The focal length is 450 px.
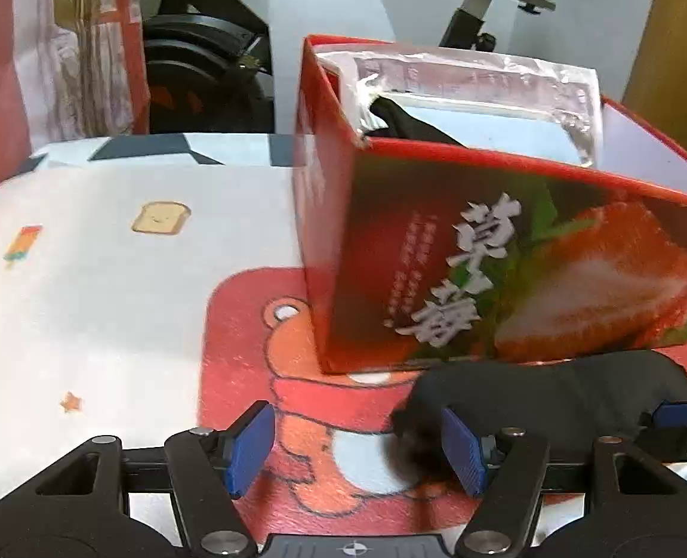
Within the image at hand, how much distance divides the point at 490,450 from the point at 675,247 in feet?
0.67

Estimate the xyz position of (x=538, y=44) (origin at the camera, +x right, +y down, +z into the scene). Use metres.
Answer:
(0.504, -0.623, 0.971)

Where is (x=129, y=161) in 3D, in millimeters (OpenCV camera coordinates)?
(-215, -120, 402)

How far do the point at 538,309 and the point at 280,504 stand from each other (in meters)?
0.16

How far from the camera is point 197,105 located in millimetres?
865

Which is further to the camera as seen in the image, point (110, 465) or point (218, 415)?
point (218, 415)

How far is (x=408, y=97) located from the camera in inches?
11.30

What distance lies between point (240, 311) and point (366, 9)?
35.05 inches

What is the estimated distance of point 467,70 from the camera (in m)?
0.33

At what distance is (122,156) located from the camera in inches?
16.11

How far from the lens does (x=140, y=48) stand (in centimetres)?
66.6

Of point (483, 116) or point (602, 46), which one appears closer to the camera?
point (483, 116)

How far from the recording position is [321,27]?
798 millimetres

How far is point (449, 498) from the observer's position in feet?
0.61

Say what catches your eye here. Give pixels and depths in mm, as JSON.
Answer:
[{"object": "box", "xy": [514, 255], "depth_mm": 195}, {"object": "exercise bike", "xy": [222, 34], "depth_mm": 780}, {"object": "red bear mat", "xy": [258, 357], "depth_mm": 239}]

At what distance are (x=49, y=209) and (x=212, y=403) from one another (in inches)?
9.94

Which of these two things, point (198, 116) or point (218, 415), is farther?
point (198, 116)

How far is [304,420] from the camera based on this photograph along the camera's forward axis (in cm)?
21.3
